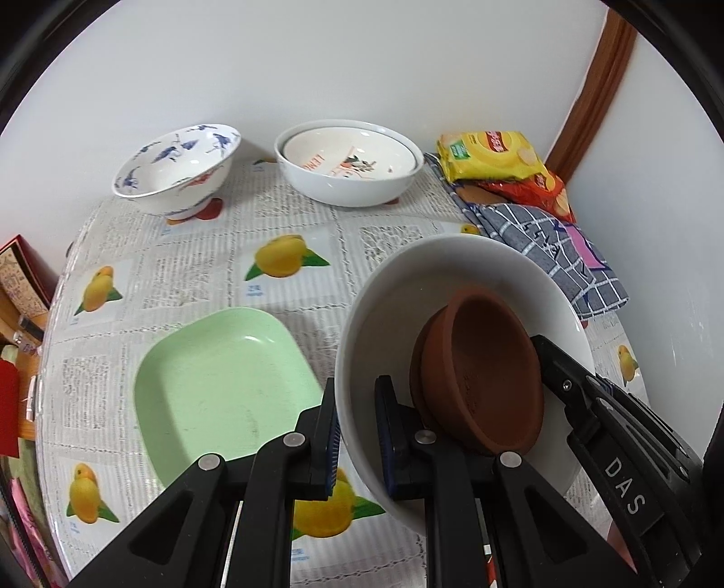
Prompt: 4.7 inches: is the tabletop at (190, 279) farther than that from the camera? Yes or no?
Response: Yes

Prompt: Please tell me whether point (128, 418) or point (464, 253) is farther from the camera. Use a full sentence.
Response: Given point (128, 418) and point (464, 253), the farther one from the lens is point (128, 418).

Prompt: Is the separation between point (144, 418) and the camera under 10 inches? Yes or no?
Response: Yes

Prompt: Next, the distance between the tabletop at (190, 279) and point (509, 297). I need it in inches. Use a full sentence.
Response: The actual distance between the tabletop at (190, 279) and point (509, 297) is close to 11.2 inches.

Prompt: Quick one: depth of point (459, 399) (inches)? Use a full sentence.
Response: The camera sees point (459, 399) at a depth of 3.0 inches.

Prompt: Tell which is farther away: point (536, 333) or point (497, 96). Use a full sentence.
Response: From the camera's viewpoint, the farther of point (536, 333) and point (497, 96) is point (497, 96).

